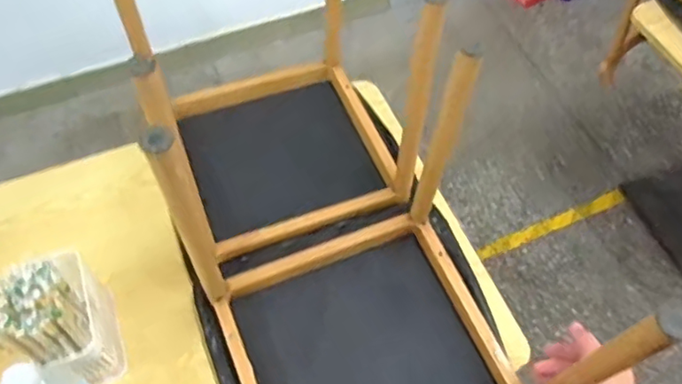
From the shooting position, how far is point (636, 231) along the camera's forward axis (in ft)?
5.338

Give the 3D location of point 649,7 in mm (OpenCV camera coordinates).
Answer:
(625, -373, 1153)

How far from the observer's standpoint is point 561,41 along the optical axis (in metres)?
1.947

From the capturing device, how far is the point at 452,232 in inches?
35.08

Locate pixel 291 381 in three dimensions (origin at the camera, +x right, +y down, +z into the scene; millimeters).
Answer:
(-64, 247, 748)

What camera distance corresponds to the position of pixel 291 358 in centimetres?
76.1

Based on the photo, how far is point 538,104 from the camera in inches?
74.98

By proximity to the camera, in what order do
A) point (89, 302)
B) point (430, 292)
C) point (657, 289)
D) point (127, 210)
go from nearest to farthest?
1. point (89, 302)
2. point (430, 292)
3. point (127, 210)
4. point (657, 289)

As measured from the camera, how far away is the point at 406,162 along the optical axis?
2.804ft

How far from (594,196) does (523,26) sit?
2.195 feet

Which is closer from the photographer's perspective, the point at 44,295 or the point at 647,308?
the point at 44,295

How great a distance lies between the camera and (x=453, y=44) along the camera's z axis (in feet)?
6.506

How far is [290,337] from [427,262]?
0.224 m

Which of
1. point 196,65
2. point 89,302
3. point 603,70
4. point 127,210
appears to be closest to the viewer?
point 89,302

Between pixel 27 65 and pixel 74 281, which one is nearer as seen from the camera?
pixel 74 281

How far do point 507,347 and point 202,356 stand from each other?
16.75 inches

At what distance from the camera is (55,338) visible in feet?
2.053

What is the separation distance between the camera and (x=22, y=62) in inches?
68.56

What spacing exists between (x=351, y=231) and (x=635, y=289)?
1.078 m

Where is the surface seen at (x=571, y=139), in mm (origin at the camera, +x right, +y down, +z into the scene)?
(743, -168, 1832)

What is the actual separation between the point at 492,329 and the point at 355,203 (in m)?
0.271

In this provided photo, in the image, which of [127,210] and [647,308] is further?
[647,308]

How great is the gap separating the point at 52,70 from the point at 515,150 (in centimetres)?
147.0
